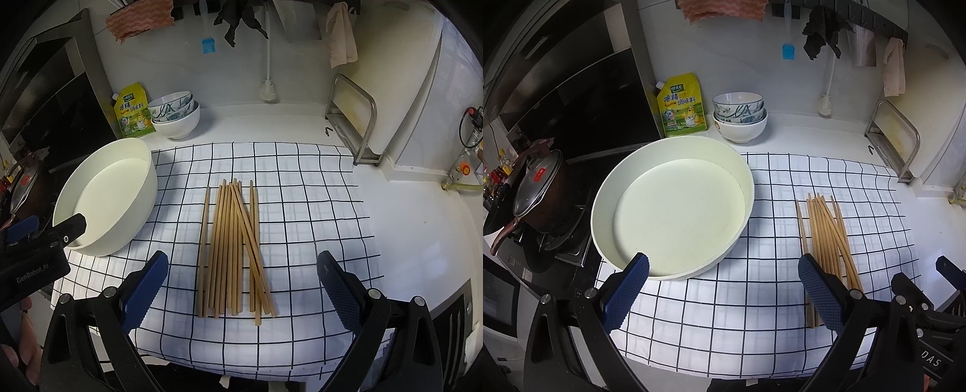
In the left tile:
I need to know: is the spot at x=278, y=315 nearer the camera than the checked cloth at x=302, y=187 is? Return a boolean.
true
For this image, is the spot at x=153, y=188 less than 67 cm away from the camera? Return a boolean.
true
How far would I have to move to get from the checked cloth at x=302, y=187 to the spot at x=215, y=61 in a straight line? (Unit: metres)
0.39 m
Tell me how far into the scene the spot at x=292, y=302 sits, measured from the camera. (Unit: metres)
0.23 m
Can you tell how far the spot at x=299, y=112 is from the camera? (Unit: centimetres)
49 cm
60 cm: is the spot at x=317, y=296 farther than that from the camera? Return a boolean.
false
